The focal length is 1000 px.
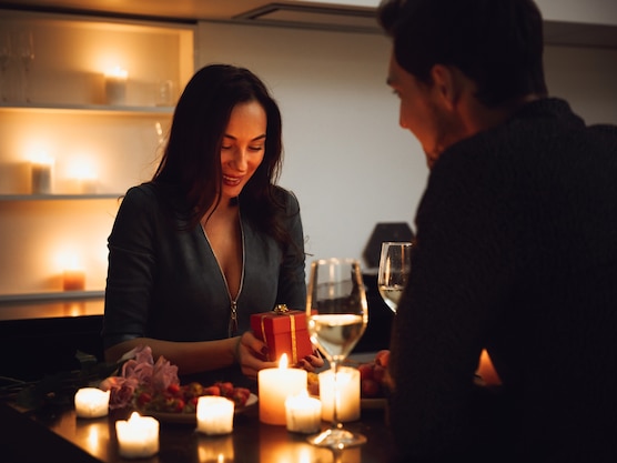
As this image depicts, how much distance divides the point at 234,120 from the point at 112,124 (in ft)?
6.04

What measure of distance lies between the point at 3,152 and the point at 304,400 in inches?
106

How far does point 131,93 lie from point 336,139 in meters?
0.90

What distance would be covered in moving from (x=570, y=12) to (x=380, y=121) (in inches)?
36.1

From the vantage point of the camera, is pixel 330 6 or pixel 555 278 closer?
pixel 555 278

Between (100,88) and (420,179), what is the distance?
1485mm

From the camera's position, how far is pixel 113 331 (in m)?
2.07

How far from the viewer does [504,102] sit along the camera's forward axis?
1.10 metres

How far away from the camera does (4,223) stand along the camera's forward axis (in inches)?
150

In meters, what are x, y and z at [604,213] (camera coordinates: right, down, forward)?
(0.29, -0.02, 1.00)

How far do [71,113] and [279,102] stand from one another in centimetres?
83

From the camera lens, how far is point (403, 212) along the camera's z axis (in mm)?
4483

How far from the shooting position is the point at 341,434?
4.36 feet

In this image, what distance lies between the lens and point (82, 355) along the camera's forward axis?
1682 millimetres

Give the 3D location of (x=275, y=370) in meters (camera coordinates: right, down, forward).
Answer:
(-0.05, 0.21, 1.49)

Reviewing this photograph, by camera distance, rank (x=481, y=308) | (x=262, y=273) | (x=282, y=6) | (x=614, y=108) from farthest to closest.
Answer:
(x=614, y=108)
(x=282, y=6)
(x=262, y=273)
(x=481, y=308)

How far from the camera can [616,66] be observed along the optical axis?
498 cm

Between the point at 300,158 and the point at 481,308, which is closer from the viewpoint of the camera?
the point at 481,308

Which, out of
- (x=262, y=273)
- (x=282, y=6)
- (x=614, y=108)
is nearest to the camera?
(x=262, y=273)

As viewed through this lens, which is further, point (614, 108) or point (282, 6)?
point (614, 108)

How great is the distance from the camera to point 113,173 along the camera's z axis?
13.0 ft

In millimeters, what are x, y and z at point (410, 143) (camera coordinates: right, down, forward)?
(453, -391, 4480)

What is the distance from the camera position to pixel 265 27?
4.10 meters
